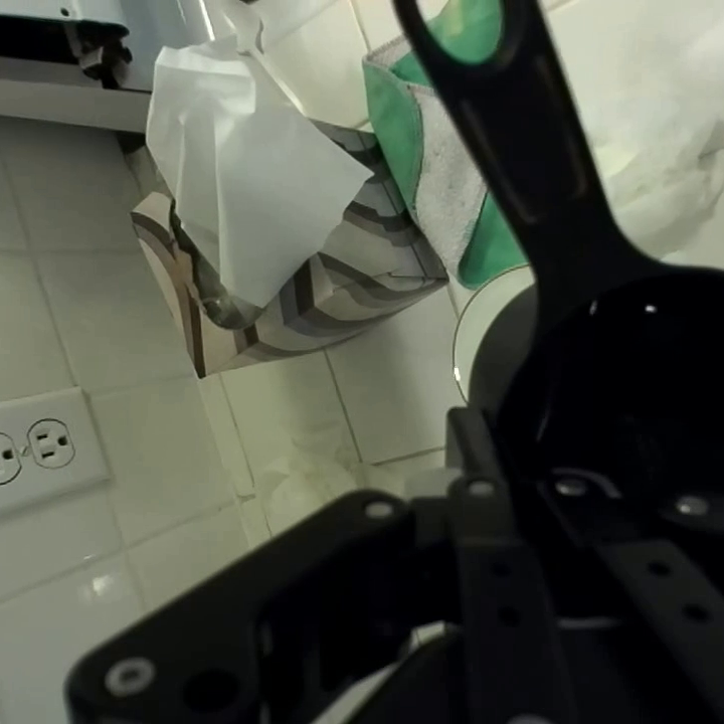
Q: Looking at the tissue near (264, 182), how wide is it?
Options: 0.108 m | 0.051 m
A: 0.108 m
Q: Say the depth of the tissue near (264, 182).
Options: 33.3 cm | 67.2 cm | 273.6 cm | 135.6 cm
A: 33.3 cm
